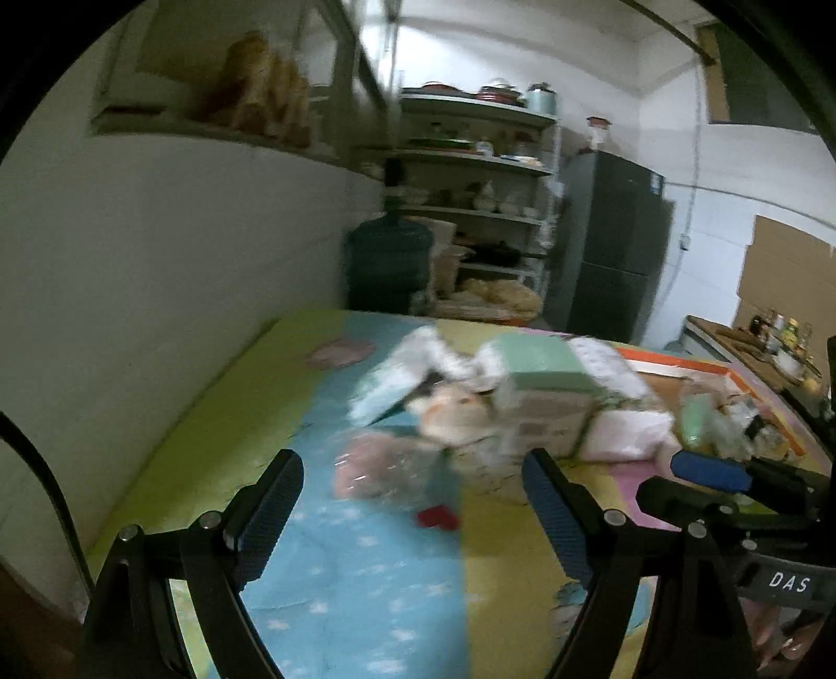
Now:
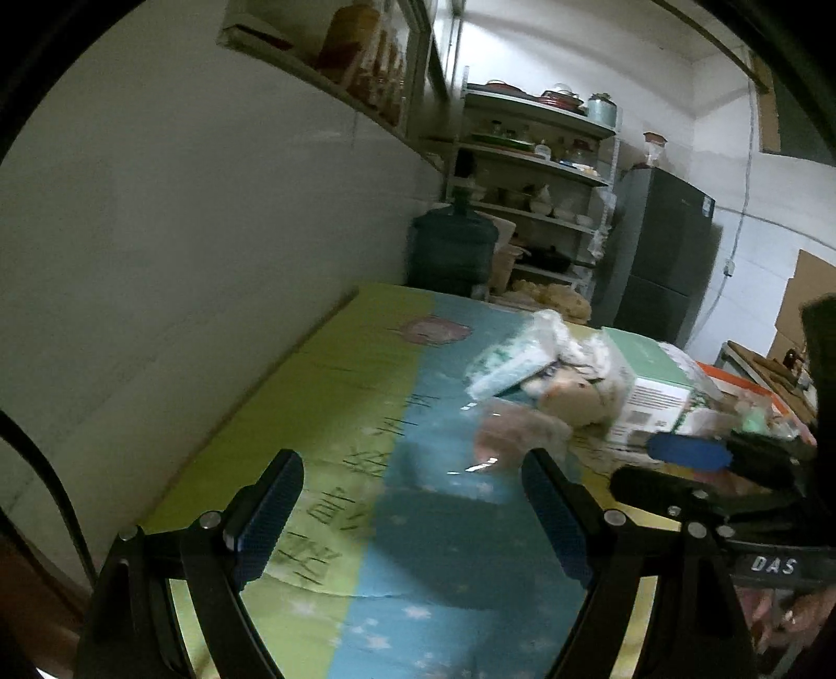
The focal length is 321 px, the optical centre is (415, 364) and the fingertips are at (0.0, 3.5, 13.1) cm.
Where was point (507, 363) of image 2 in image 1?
[377, 388]
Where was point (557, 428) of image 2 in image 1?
[417, 452]
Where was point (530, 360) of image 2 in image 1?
[395, 384]
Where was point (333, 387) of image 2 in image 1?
[236, 421]
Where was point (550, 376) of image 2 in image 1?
[431, 394]
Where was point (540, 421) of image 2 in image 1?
[395, 448]
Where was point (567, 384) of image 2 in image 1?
[448, 400]
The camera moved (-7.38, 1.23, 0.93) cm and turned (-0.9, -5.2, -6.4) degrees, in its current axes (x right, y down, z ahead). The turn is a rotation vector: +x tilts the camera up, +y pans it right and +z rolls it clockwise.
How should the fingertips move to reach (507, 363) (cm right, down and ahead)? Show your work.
Match in image 1: (377, 388)
Lens distortion: small
Corrected for the turn = (377, 388) rotated by (0.9, 5.2, 6.4) degrees = (404, 380)
Shift in x = 404 - 507 = -103 px
Pixels from centre = 404 - 415 = -11 px
Depth = (focal length * move right - pixels from centre * move ahead) / shift = (321 * (-7.38) - (-11) * 0.93) / (-103) = (-2368.98 - (-10.23)) / (-103) = -2358.75 / (-103) = 22.9 cm
Right of the camera: about 6.8 cm
Down from the camera: about 0.0 cm
Offset = (right, down, depth) - fingertips = (6.8, 0.0, 22.9) - (0.0, 3.5, 13.1) = (6.8, -3.5, 9.8) cm
Between the fingers? no
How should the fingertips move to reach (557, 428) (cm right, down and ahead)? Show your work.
Match in image 1: (417, 452)
Lens distortion: too large to triangulate
Depth: about 17.8 cm
Right of the camera: about 8.6 cm
Down from the camera: about 3.9 cm
Offset = (right, down, depth) - fingertips = (8.6, 3.9, 17.8) - (0.0, 3.5, 13.1) = (8.6, 0.4, 4.7) cm
Between the fingers? no
